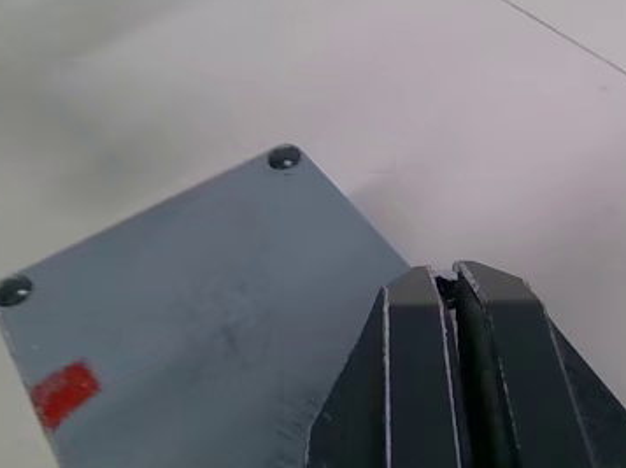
Could you tell me how far apart pixel (269, 158) and pixel (125, 446) really are? -> 2.8 inches
What's the z-distance of pixel (174, 305) from the camera? -> 5.4 inches
Where along the depth axis is pixel (49, 354), counting from the camera? -> 5.3 inches
Out of pixel (481, 235) and pixel (30, 312), which is closer in? -> pixel (30, 312)
What's the distance from my viewpoint to pixel (269, 158)? -> 6.4 inches
